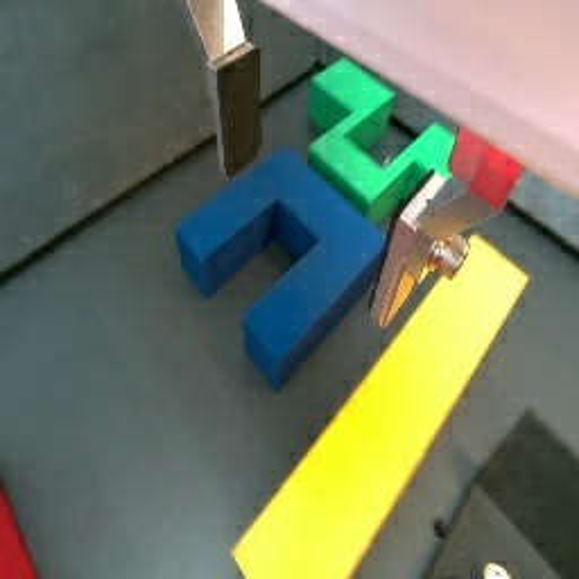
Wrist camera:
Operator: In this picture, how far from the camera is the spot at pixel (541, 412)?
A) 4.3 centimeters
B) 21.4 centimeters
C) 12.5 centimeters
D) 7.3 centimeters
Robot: B
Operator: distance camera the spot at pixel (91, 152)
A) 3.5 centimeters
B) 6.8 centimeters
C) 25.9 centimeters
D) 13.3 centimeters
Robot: C
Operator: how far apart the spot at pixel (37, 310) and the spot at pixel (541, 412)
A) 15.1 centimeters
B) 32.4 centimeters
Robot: B
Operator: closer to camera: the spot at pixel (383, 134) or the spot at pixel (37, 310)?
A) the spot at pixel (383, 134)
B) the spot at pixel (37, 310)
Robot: B
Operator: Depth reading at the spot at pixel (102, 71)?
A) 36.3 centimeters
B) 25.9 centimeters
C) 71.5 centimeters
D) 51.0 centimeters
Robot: B
